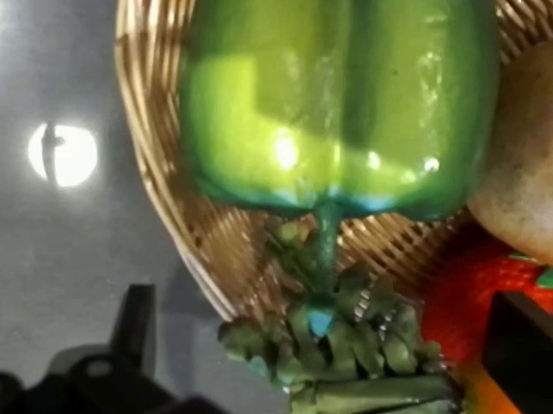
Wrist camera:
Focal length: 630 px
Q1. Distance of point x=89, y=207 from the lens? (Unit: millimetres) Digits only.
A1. 225

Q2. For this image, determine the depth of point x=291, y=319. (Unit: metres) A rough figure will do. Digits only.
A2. 0.18

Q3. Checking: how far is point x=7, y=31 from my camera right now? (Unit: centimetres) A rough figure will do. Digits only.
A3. 20

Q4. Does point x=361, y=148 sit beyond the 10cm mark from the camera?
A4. yes

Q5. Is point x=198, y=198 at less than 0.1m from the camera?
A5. no

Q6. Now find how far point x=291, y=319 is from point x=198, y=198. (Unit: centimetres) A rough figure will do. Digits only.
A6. 4

